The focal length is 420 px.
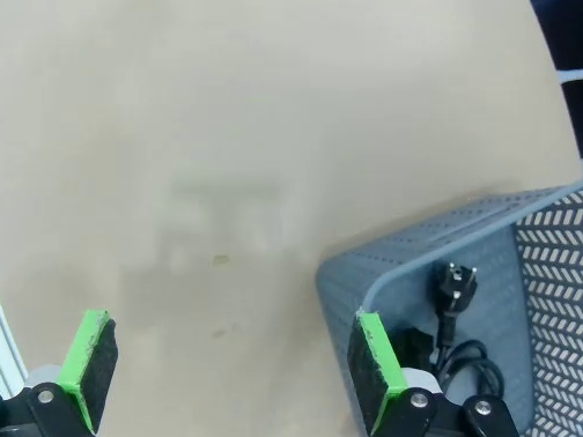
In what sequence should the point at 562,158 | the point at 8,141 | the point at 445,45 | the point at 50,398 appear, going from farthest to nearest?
the point at 562,158
the point at 445,45
the point at 8,141
the point at 50,398

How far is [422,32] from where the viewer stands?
353 mm

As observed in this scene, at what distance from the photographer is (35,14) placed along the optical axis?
0.931ft

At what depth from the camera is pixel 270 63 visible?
32.5 centimetres

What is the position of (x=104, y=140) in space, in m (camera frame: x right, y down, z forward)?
(-0.145, -0.060, 0.301)

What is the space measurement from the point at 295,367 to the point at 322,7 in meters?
0.308

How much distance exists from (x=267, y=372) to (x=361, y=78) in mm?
259

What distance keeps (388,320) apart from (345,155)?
0.144 metres

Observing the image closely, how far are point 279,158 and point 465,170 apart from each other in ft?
0.572

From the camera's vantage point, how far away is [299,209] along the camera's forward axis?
0.333m

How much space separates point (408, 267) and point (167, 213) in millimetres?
186

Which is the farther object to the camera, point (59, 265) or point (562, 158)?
point (562, 158)

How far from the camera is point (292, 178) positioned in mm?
331

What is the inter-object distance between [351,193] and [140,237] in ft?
0.563

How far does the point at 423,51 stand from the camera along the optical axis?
353mm

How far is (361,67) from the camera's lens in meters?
0.341

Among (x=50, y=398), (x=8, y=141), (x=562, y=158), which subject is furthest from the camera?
(x=562, y=158)

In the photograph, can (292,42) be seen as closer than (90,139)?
No

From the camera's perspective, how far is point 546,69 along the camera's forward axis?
386 mm

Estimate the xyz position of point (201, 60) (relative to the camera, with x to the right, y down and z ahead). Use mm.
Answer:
(-71, -126, 314)

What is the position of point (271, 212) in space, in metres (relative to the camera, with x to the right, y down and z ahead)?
(-0.016, -0.005, 0.328)

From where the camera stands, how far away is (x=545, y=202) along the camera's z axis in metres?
0.239
